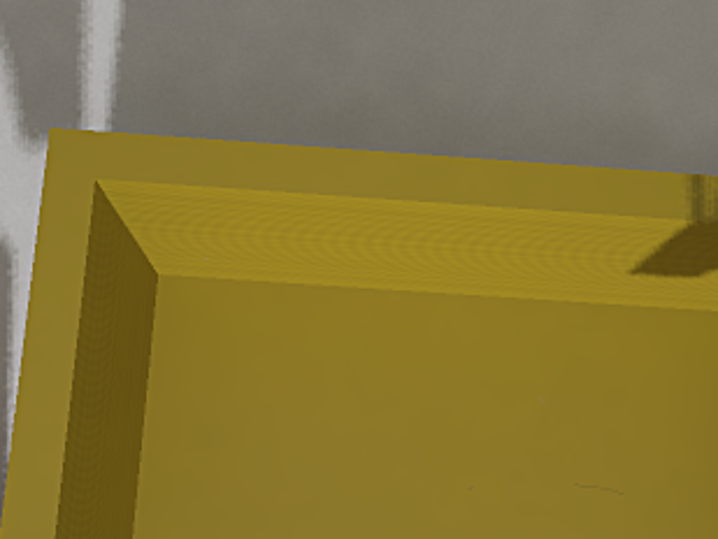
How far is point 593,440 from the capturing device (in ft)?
0.565

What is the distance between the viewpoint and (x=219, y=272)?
17.2cm

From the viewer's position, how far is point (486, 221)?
0.133 m

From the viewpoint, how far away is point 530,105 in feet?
0.628

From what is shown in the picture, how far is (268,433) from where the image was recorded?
16.9 cm

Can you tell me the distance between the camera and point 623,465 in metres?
0.171
